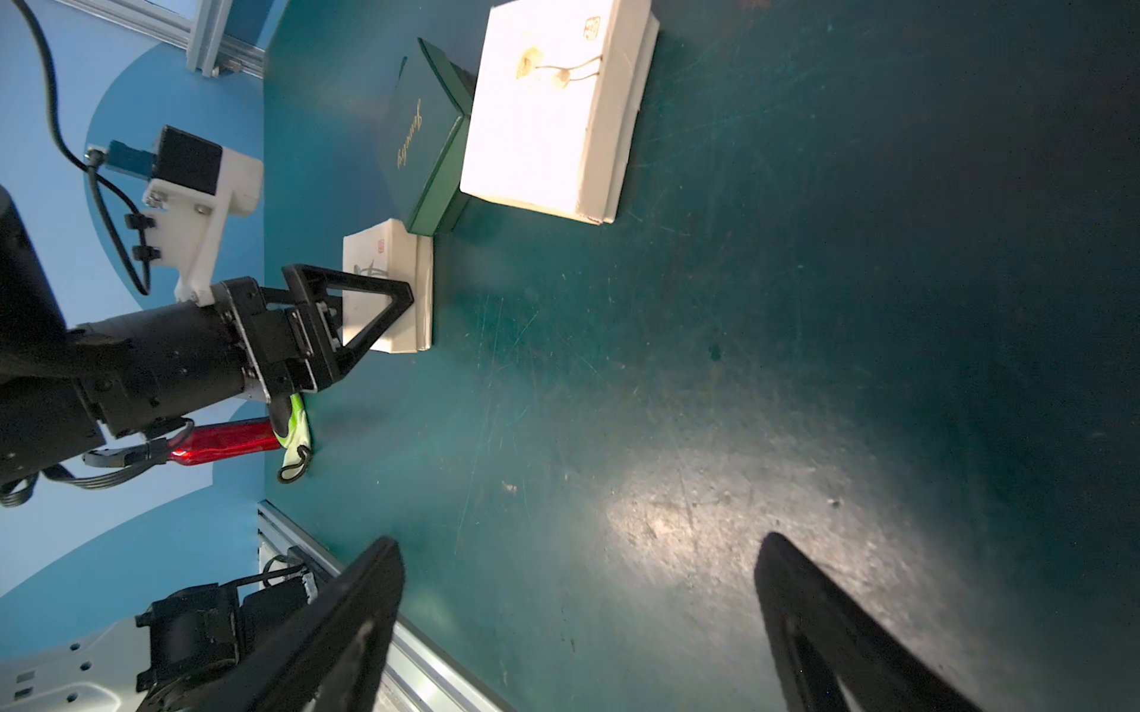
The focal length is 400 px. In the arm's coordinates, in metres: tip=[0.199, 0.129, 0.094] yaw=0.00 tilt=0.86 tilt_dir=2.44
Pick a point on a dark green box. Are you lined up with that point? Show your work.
Dark green box: at (425, 124)
Going straight down, the gripper lands at: (713, 488)
Offset right in the picture ≈ -0.162 m
Offset up in the picture ≈ 0.183 m
Picture right, in the arm's axes = (cos(yaw), sin(yaw)) = (cos(0.00), sin(0.00)) = (1.000, 0.000)
Picture up, in the arm's axes = (-sin(yaw), cos(yaw)) = (0.000, 1.000)
Move = offset right * picture right + offset up * picture up = -0.162 * (1.000, 0.000) + 0.183 * (0.000, 1.000) = (-0.162, 0.183) m
Target = tip + move = (0.199, 0.129) + (-0.162, 0.183) = (0.037, 0.312) m
Length of the move = sqrt((-0.162)^2 + 0.183^2) = 0.244 m
Lined up (within 0.02 m)? 0.244 >= 0.02, so no
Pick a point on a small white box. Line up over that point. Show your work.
Small white box: at (389, 253)
Going straight down, the gripper lands at: (713, 488)
Offset right in the picture ≈ -0.211 m
Offset up in the picture ≈ 0.117 m
Picture right, in the arm's axes = (cos(yaw), sin(yaw)) = (cos(0.00), sin(0.00)) = (1.000, 0.000)
Picture up, in the arm's axes = (-sin(yaw), cos(yaw)) = (0.000, 1.000)
Move = offset right * picture right + offset up * picture up = -0.211 * (1.000, 0.000) + 0.117 * (0.000, 1.000) = (-0.211, 0.117) m
Target = tip + move = (0.199, 0.129) + (-0.211, 0.117) = (-0.012, 0.246) m
Length of the move = sqrt((-0.211)^2 + 0.117^2) = 0.241 m
Lined up to begin with (within 0.02 m)? 0.241 >= 0.02, so no
